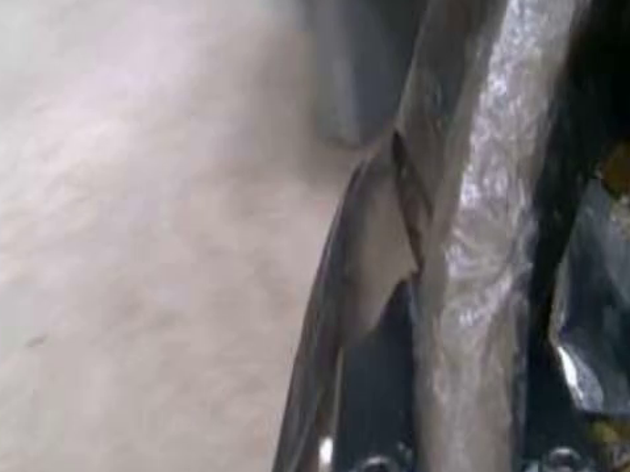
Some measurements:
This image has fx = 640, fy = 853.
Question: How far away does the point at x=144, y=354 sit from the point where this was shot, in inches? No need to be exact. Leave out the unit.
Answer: 22

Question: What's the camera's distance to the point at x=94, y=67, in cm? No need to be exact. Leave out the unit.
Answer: 93

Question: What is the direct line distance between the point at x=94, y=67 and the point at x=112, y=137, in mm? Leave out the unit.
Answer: 164

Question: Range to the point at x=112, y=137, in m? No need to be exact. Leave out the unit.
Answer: 0.81

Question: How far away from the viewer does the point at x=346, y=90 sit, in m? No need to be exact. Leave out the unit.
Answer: 0.68

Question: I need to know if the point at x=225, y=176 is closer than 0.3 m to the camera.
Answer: no

